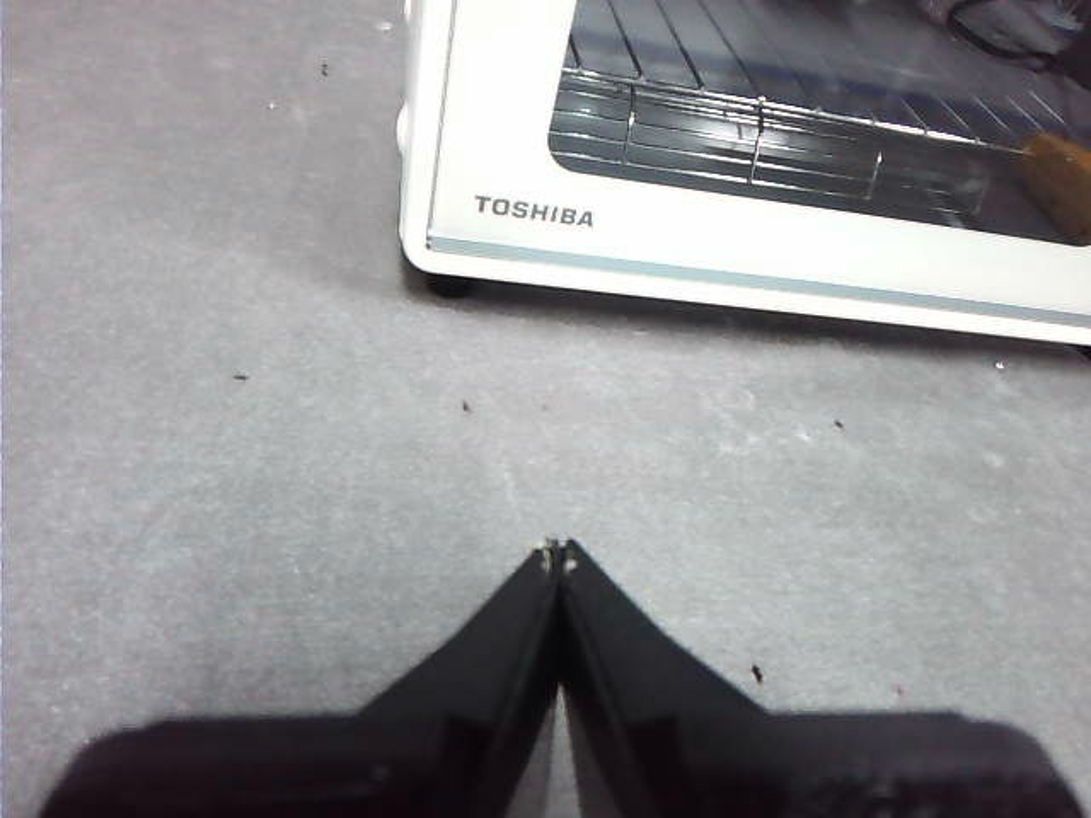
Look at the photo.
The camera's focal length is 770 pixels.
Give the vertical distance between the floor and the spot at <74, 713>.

0.000 m

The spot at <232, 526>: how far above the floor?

0.000 m

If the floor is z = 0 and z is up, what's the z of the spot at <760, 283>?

0.035 m

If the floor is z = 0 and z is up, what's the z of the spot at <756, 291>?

0.032 m

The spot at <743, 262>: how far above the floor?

0.042 m

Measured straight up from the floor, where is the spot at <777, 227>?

0.057 m

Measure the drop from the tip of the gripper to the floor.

0.078 m

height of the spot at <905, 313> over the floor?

0.030 m

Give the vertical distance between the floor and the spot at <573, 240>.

0.042 m

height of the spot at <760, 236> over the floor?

0.053 m

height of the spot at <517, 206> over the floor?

0.052 m

